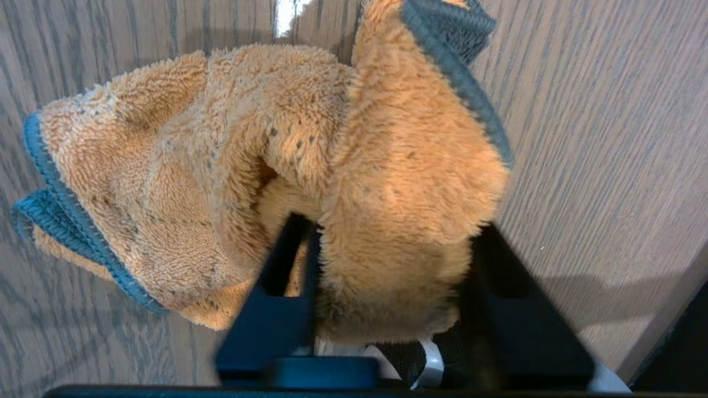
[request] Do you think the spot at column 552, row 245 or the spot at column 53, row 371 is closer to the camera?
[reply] The spot at column 53, row 371
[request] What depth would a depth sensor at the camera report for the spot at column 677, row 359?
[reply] 28.4 cm
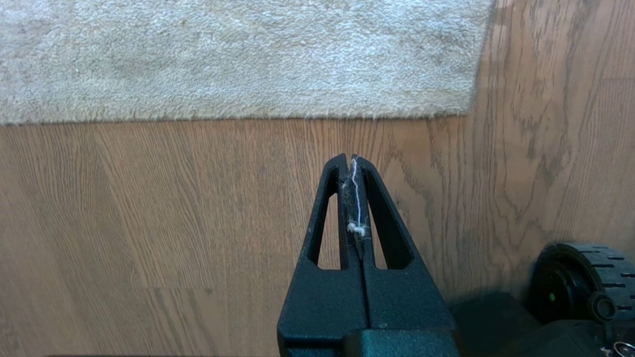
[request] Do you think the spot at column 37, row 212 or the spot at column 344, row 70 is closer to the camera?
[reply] The spot at column 344, row 70
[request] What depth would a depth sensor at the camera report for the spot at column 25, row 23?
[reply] 39.4 cm
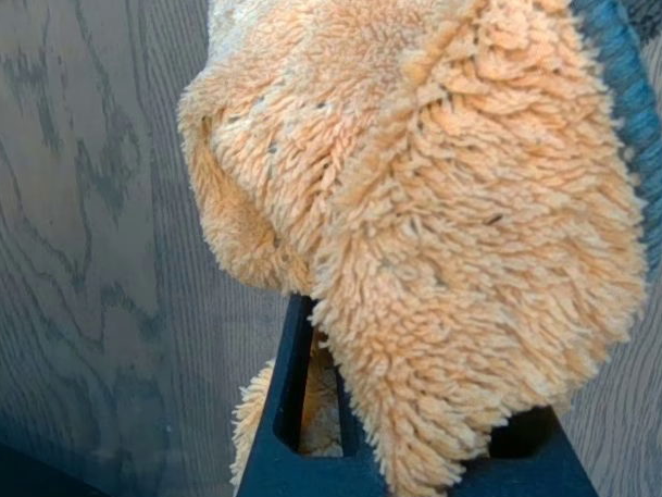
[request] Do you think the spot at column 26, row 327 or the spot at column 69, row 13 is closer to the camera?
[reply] The spot at column 69, row 13
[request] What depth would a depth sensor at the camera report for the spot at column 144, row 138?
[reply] 41.8 cm
